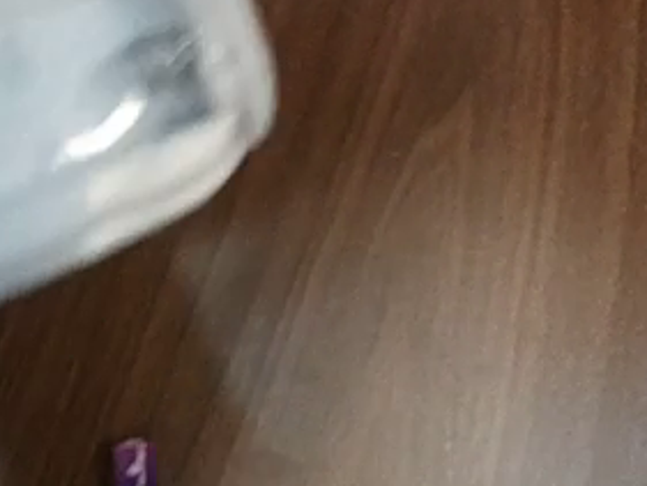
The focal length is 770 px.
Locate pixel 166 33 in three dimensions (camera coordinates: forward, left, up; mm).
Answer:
(60, 12, 17)

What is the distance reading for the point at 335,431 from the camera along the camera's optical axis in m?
0.18

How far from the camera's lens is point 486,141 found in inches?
8.41

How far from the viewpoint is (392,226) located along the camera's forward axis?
0.656 ft

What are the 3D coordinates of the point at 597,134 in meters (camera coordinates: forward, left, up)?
(0.223, -0.083, 0.033)

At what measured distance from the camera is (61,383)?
17.1cm

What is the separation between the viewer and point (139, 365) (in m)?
0.18

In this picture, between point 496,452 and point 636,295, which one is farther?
point 636,295

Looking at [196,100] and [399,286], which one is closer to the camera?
[196,100]

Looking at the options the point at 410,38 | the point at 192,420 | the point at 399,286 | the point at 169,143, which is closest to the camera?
the point at 169,143

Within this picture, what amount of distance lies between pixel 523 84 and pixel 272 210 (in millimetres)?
87

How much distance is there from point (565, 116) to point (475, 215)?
46 mm

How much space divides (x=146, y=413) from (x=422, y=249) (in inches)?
3.18

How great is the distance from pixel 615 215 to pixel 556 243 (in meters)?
0.02

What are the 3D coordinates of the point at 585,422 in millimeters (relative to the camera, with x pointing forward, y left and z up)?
(197, -71, -47)

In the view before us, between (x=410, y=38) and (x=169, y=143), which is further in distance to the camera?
(x=410, y=38)

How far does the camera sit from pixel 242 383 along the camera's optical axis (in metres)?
0.18

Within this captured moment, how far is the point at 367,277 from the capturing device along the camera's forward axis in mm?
195

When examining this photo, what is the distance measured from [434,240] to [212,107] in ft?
0.48

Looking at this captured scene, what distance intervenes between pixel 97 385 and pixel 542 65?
15.7 centimetres

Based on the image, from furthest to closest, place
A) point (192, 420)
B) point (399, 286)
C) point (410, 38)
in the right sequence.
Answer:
point (410, 38) → point (399, 286) → point (192, 420)

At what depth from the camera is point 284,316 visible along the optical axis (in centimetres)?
18.7

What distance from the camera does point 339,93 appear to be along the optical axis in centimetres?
20.8
